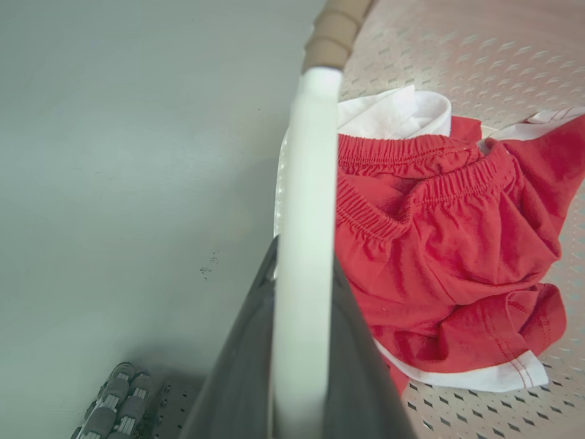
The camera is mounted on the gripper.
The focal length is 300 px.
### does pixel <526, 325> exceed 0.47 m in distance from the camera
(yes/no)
no

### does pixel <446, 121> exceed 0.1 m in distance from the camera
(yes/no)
yes

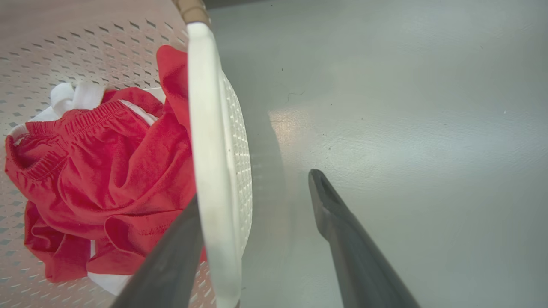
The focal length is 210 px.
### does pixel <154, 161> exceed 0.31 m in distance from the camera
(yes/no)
no

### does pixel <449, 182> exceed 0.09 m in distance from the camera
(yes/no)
yes

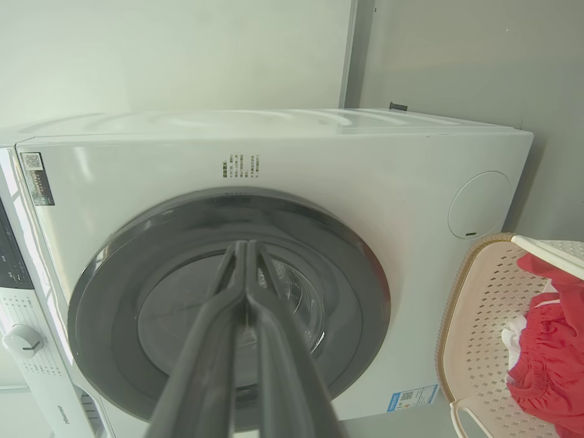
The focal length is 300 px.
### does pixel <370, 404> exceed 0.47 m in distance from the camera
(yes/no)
yes

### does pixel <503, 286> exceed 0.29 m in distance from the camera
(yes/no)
yes

